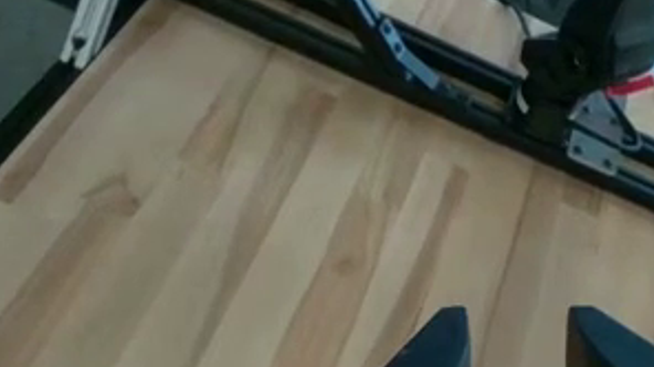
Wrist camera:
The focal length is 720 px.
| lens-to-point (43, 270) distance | 21 inches |
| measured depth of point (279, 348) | 20 inches |
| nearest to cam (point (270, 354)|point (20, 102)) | point (270, 354) |
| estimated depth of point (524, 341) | 22 inches |
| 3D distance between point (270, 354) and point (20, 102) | 11 inches |
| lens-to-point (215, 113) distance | 24 inches |
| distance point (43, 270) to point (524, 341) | 14 inches |
